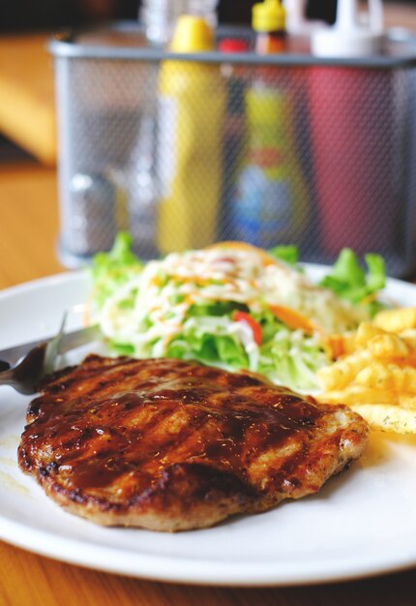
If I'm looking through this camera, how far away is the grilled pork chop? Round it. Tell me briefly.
Depth: 59 centimetres.
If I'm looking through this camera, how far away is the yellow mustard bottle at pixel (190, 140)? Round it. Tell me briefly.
Depth: 91 centimetres.
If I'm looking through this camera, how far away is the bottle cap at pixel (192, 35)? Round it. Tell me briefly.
Depth: 91 centimetres.
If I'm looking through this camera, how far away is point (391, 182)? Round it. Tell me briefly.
Depth: 90 centimetres.
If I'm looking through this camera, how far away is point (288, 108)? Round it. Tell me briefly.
Depth: 91 centimetres.
